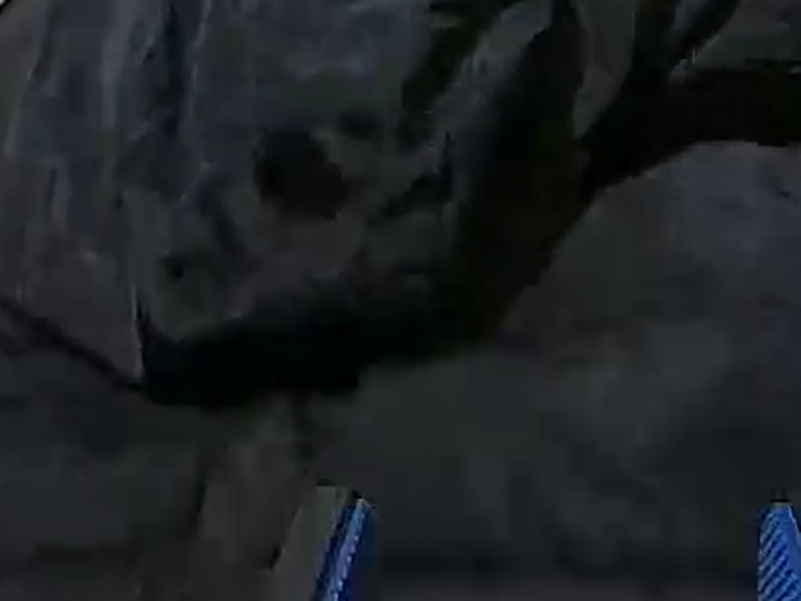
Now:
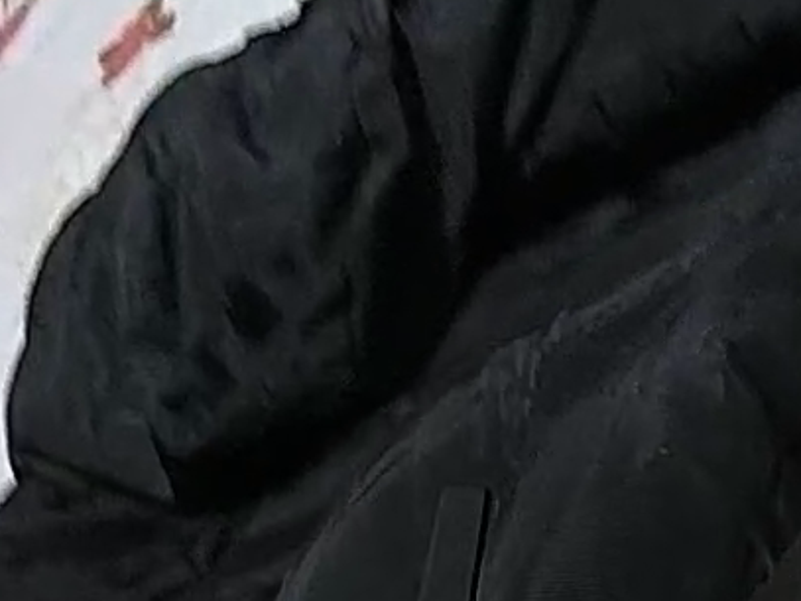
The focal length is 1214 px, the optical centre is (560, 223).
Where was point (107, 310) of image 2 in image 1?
[82, 116]
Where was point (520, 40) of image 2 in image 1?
out of view
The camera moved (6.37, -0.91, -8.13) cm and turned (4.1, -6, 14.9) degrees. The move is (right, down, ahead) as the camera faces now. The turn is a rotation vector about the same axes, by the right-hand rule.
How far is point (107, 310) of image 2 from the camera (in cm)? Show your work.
In image 1: (82, 116)
Lens distortion: too large to triangulate
Depth by eye: about 47.1 cm
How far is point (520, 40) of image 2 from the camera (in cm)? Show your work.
In image 1: out of view, so can't triangulate
Depth by eye: about 38.8 cm
